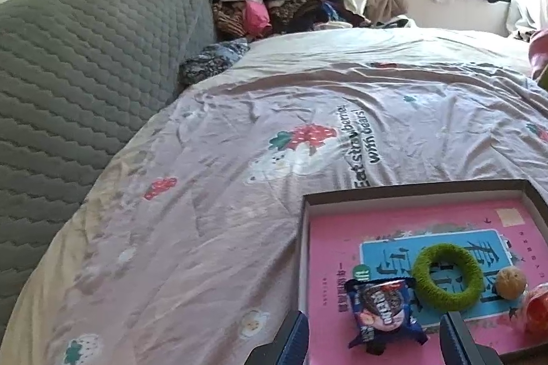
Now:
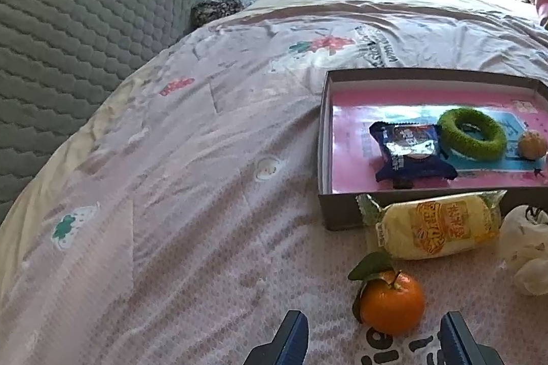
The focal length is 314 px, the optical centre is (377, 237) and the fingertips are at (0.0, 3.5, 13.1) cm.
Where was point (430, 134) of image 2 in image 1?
[402, 293]
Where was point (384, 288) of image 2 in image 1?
out of view
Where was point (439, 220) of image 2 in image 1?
out of view
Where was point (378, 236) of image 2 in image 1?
out of view
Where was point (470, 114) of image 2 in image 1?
[447, 251]
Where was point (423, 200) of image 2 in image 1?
out of view
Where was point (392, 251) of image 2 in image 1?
out of view
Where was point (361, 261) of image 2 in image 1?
out of view
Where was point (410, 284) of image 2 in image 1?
out of view
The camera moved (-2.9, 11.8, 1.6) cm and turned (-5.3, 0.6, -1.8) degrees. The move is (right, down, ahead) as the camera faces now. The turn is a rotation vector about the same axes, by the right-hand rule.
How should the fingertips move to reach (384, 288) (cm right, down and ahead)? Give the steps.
In image 1: out of view, so can't triangulate
Depth ≈ 17.7 cm
Right of the camera = (x - centre x) · depth / focal length = (384 - 377) · 17.7 / 314 = 0.4 cm
Down from the camera = (y - centre y) · depth / focal length = (288 - 237) · 17.7 / 314 = 2.9 cm
From the fingertips = (right, down, depth) - fingertips = (0.4, 2.9, 17.7) - (0.0, 3.5, 13.1) = (0.4, -0.6, 4.6) cm
Between the fingers? no
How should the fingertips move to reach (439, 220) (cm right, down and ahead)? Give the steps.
In image 1: out of view, so can't triangulate
Depth ≈ 20.3 cm
Right of the camera = (x - centre x) · depth / focal length = (439 - 377) · 20.3 / 314 = 4.0 cm
Down from the camera = (y - centre y) · depth / focal length = (220 - 237) · 20.3 / 314 = -1.1 cm
From the fingertips = (right, down, depth) - fingertips = (4.0, -1.1, 20.3) - (0.0, 3.5, 13.1) = (4.0, -4.6, 7.2) cm
Between the fingers? no
